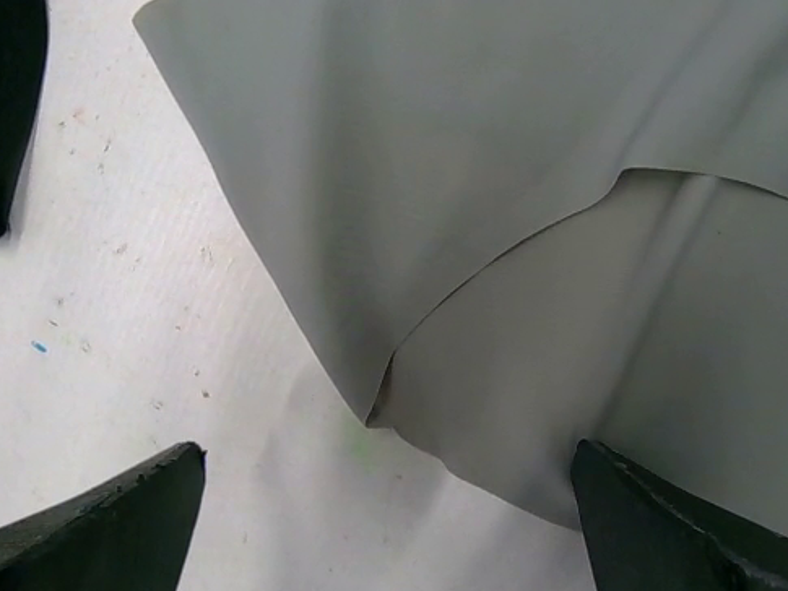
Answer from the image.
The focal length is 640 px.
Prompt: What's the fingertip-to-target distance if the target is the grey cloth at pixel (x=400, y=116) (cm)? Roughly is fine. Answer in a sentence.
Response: Right now, the grey cloth at pixel (x=400, y=116) is 8 cm from the gripper tips.

